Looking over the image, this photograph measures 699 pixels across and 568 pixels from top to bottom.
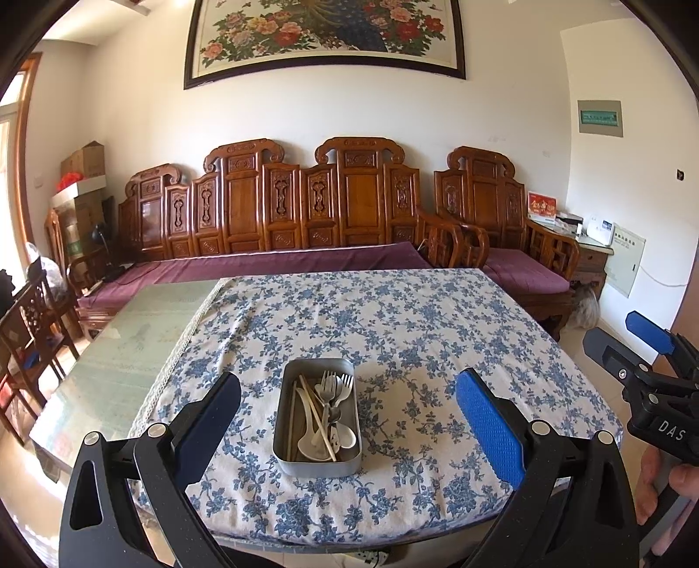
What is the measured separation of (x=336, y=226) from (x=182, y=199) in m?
1.026

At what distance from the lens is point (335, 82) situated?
1.221 meters

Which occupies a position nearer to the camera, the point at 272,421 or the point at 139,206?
the point at 272,421

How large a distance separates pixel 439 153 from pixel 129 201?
214.1cm

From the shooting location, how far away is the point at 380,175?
4.739 ft

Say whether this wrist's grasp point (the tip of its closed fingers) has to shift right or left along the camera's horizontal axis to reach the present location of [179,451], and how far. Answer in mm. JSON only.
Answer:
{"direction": "left", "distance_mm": 51}

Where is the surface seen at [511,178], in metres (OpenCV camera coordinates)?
(1.103, -0.812, 1.455)

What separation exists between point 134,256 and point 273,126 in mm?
1308

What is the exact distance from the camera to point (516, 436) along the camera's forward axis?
6.5 cm

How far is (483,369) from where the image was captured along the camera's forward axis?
0.510 meters

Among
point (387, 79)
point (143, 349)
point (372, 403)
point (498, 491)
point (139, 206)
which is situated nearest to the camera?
point (498, 491)

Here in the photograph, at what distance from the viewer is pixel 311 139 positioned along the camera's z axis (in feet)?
4.532

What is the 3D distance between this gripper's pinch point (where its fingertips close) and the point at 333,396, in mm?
351

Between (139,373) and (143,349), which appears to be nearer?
(139,373)

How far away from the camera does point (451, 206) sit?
151.6 centimetres

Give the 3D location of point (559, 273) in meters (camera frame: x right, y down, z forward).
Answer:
(1.233, -0.139, 1.218)

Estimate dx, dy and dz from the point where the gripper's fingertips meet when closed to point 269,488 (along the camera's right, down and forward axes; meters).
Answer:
(-0.113, 0.238, 0.170)

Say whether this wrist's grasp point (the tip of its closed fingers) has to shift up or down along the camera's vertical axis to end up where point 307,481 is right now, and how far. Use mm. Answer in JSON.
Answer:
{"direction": "down", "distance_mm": 228}

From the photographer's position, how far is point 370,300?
765 mm

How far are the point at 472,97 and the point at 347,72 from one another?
817 millimetres

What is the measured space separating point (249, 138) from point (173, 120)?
0.606m

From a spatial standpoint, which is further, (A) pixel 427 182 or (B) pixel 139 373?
(A) pixel 427 182

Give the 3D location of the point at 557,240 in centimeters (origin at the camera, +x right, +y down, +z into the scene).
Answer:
(124.3, -33.7, 122.6)

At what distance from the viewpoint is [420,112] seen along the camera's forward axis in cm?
132.5

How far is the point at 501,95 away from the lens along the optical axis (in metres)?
1.226

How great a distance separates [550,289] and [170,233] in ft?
7.391

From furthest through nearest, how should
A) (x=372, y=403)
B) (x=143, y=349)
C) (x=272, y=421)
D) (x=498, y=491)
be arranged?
(x=143, y=349) > (x=372, y=403) > (x=272, y=421) > (x=498, y=491)
